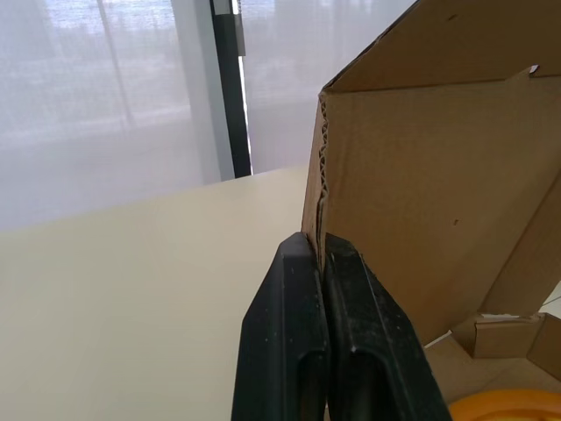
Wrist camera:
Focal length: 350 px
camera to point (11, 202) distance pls Approximately 60.4 cm.
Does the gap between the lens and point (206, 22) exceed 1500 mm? No.
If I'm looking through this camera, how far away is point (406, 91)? Approximately 11.3 cm.
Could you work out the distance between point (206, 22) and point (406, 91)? Approximately 60.4 cm.
